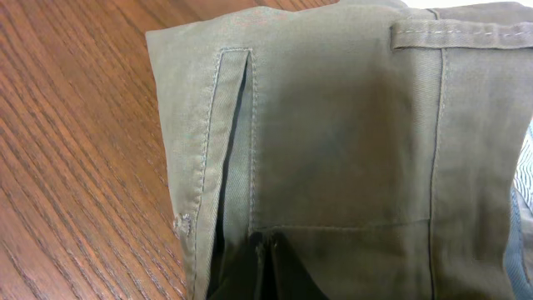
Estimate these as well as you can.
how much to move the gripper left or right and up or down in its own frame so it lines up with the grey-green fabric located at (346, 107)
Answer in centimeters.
Right 4.3 cm, up 3.0 cm
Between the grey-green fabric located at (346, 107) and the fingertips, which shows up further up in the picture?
The grey-green fabric located at (346, 107)
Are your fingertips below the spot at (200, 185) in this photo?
Yes
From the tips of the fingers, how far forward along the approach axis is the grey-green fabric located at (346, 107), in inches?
2.7 in
